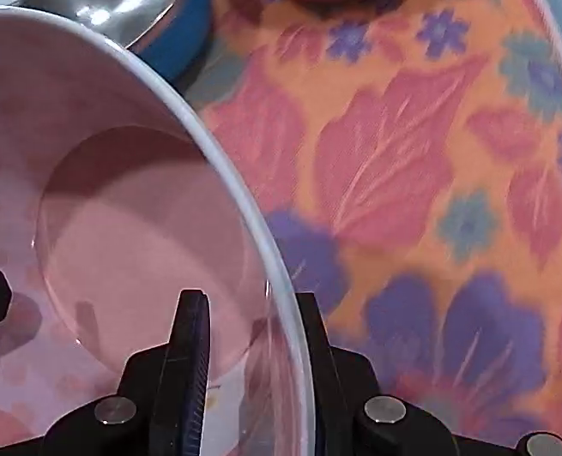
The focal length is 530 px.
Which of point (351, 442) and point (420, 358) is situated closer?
point (351, 442)

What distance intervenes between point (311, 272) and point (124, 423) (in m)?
0.158

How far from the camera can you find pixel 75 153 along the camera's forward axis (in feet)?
0.495

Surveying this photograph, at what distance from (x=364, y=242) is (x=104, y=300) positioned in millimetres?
114

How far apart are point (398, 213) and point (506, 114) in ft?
0.221

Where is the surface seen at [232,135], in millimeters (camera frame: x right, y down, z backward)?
(-24, -48, -268)

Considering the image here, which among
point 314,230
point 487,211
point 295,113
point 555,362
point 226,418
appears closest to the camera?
point 226,418

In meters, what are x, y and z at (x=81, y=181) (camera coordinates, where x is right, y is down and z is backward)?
(-0.061, -0.014, -0.154)

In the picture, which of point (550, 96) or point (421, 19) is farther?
point (421, 19)

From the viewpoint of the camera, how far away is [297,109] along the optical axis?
260mm

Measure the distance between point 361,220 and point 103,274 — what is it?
0.384 feet

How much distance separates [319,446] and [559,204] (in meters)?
0.170

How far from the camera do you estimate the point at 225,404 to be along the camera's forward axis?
5.58 inches

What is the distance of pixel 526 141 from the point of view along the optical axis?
0.212 meters

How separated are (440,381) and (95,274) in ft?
0.439

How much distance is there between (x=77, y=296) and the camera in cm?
16.0

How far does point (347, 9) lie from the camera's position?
0.270 metres

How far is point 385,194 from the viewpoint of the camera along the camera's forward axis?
22.9cm

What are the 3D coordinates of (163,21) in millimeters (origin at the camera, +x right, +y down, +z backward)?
(-54, -96, -230)

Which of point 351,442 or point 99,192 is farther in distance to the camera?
point 99,192

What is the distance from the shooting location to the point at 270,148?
0.846ft

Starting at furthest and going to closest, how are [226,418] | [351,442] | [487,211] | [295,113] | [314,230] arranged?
[295,113]
[314,230]
[487,211]
[226,418]
[351,442]

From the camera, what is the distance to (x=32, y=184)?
15.3 cm
